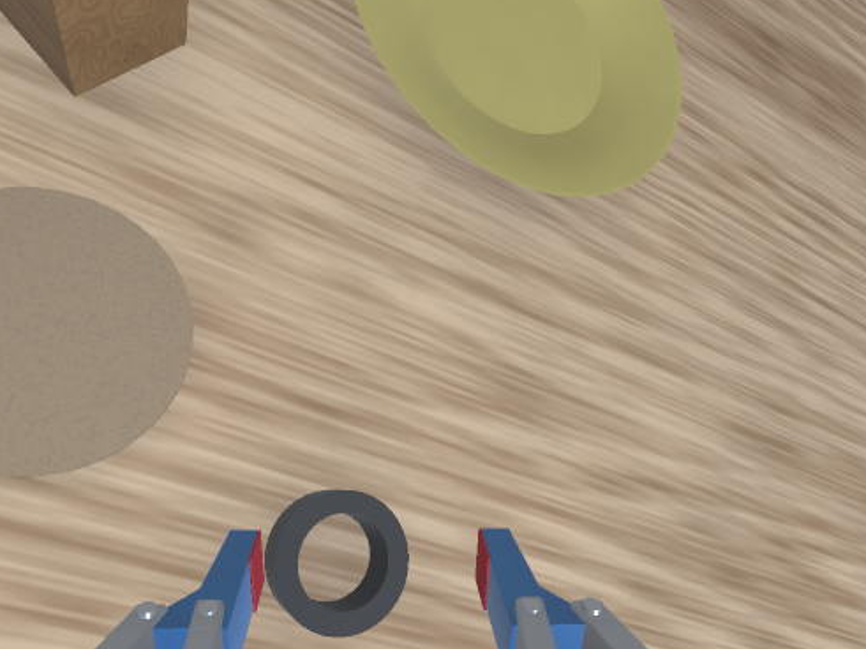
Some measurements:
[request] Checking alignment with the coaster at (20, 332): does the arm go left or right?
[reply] For the coaster at (20, 332), it's left.
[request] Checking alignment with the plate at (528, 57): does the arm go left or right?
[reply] For the plate at (528, 57), it's right.
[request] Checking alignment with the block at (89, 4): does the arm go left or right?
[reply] For the block at (89, 4), it's left.
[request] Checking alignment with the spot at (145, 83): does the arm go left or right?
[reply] For the spot at (145, 83), it's left.
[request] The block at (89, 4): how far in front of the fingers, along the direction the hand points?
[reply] Looks like 5.5 centimetres.
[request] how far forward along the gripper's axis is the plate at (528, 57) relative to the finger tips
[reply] About 17.5 centimetres.
